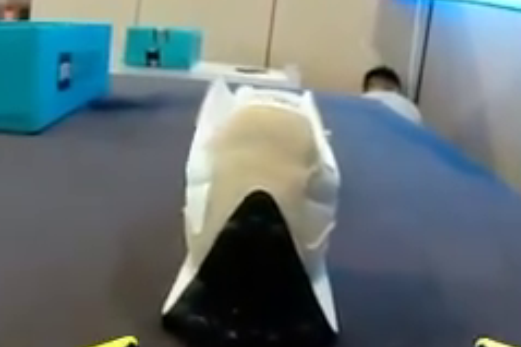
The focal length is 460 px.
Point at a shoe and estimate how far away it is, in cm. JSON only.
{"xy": [251, 210], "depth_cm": 19.8}
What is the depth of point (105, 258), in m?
0.285
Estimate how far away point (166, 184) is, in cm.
43.4
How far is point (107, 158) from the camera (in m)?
0.482
